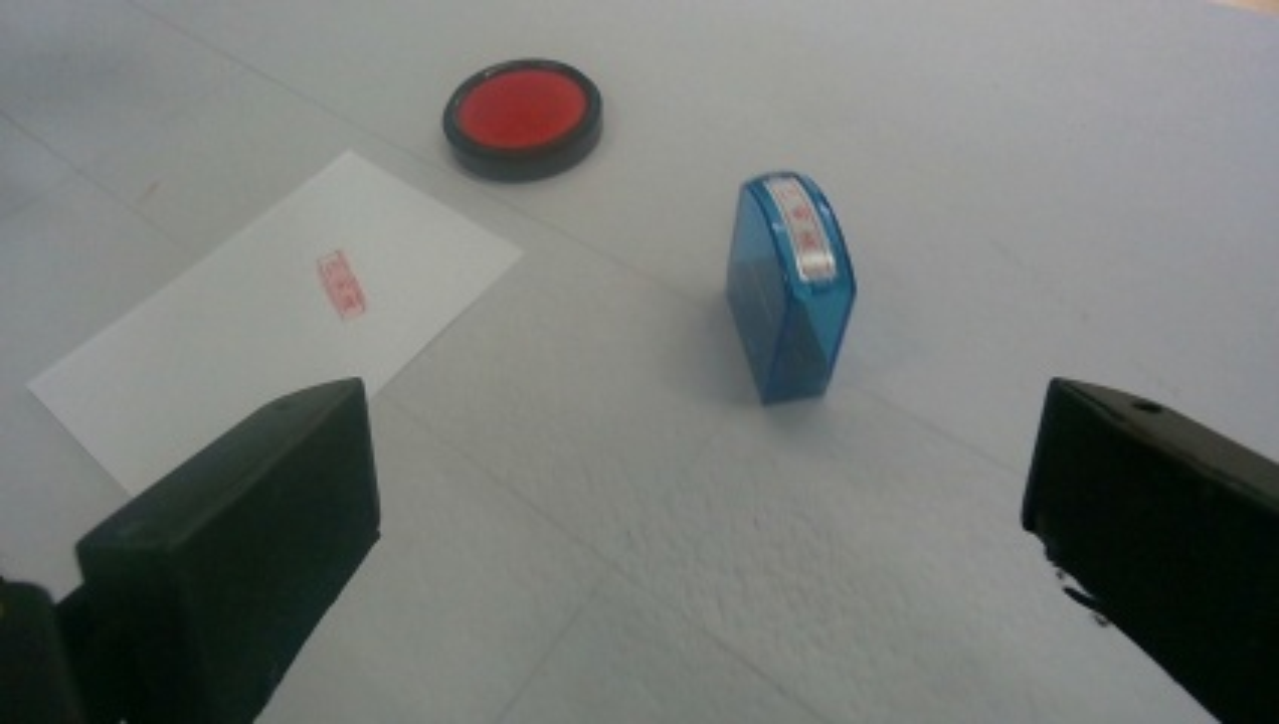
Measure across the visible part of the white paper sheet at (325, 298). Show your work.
Real size: about 14.8 cm
Opposite edges: (101, 461), (450, 208)
Size in the image = sqrt((450 - 101)^2 + (461 - 208)^2) = 431 px
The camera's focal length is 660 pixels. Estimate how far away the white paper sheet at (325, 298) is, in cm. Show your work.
Distance = focal length * real size / size in the image = 660 * 14.8 / 431 = 22.7 cm
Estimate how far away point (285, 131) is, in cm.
30.2
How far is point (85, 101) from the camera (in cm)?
32.3
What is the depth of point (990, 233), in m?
0.247
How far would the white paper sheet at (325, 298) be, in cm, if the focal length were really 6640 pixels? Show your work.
Distance = focal length * real size / size in the image = 6640 * 14.8 / 431 = 228.0 cm
